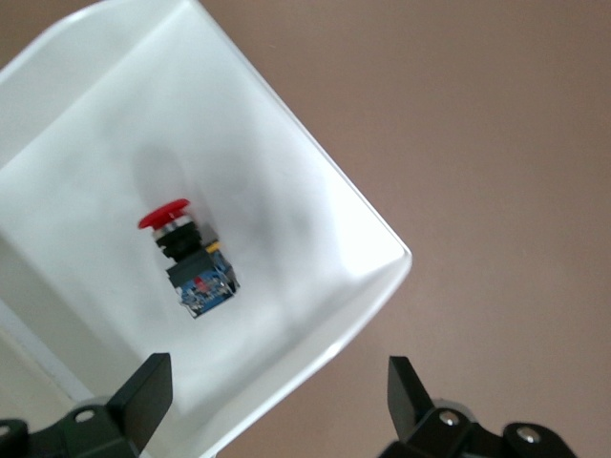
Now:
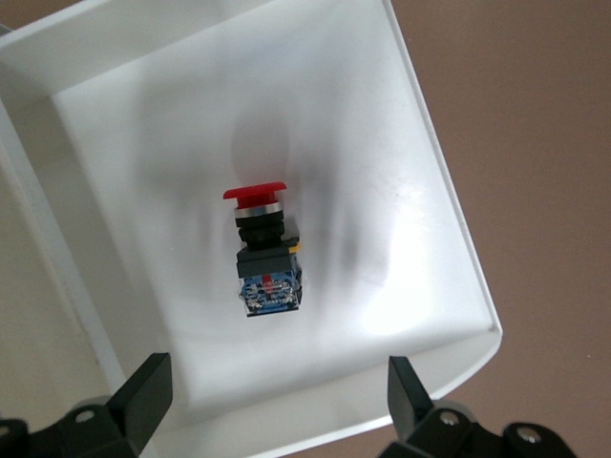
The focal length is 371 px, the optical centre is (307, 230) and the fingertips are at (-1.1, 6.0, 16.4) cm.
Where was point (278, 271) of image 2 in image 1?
[204, 270]
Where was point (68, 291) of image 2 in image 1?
[24, 348]
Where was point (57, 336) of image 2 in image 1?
[32, 391]
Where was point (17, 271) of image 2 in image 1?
out of view
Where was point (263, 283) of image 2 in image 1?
[197, 285]
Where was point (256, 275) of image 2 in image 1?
[188, 281]
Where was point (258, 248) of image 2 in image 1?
[181, 258]
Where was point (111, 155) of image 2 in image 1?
[37, 228]
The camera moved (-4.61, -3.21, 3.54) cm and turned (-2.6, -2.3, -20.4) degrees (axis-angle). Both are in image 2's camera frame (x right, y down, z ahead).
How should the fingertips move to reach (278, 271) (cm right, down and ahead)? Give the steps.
In image 1: (204, 270)
Lens distortion: small
Corrected for the turn = (204, 270) rotated by (2.6, 2.3, 20.4) degrees = (215, 218)
Disparity in x = 215 - 278 = -63 px
Pixels from centre = 215 - 307 = -92 px
Depth = (focal length * move right - pixels from centre * move ahead) / disparity = (371 * (-4.61) - (-92) * 3.54) / (-63) = (-1710.31 - (-325.68)) / (-63) = -1384.63 / (-63) = 22.0 cm
Right of the camera = (x - centre x) * depth / focal length = (278 - 307) * 22.0 / 371 = -1.7 cm
Down from the camera = (y - centre y) * depth / focal length = (271 - 230) * 22.0 / 371 = 2.4 cm
Offset = (right, down, depth) - fingertips = (-1.7, 2.4, 22.0) - (-1.1, 6.0, 16.4) = (-0.6, -3.6, 5.6) cm
Would closing now pinch that exact spot? no
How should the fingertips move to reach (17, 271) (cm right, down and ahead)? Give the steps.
In image 1: out of view, so can't triangulate
Estimated depth: about 24.6 cm
Right of the camera: about -19.5 cm
Down from the camera: about 2.8 cm
Offset = (right, down, depth) - fingertips = (-19.5, 2.8, 24.6) - (-1.1, 6.0, 16.4) = (-18.4, -3.2, 8.2) cm
Would closing now pinch that exact spot? no
